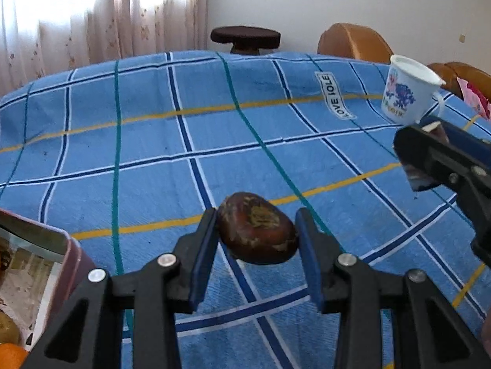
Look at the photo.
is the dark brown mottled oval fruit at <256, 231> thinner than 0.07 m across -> yes
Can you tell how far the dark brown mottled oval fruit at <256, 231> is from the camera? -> 0.101 m
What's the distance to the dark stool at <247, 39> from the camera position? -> 1.785 m
